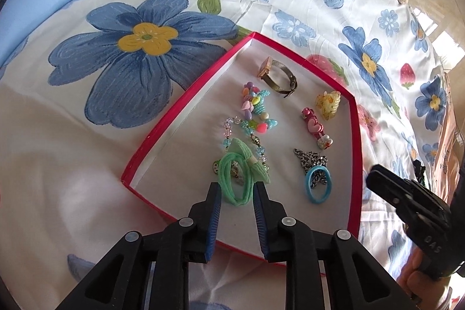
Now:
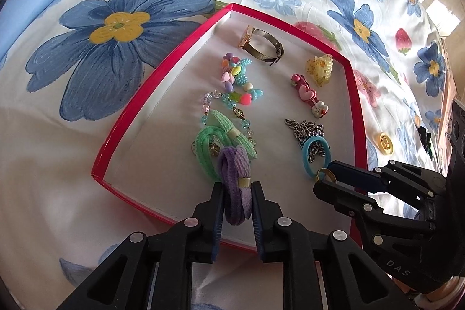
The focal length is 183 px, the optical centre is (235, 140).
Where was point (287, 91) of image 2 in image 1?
[297, 123]
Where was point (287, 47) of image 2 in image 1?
[300, 80]
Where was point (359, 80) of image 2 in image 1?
[361, 114]
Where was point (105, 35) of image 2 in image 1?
[133, 44]
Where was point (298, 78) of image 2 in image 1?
[308, 112]
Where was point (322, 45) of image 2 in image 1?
[331, 81]
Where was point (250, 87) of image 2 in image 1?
[267, 116]
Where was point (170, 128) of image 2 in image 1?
[195, 147]
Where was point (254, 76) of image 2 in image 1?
[270, 106]
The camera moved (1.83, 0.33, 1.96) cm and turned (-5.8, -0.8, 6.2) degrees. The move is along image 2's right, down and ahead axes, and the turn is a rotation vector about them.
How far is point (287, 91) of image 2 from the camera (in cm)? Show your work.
In image 1: (297, 123)
Lens distortion: small
With the camera's turn undone = (297, 123) rotated by (5.8, 0.8, -6.2) degrees = (298, 97)
Disparity in x = 298 − 287 = 11 px
Pixels from centre = 298 − 235 = 63 px
Depth = (focal length × move right − pixels from centre × move ahead) ÷ disparity = (183 × 1.83 − 63 × 1.96) ÷ 11 = (334.89 − 123.48) ÷ 11 = 211.41 ÷ 11 = 19.2 cm
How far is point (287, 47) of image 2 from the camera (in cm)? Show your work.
In image 1: (300, 80)
Lens distortion: too large to triangulate
Depth ≈ 23.3 cm
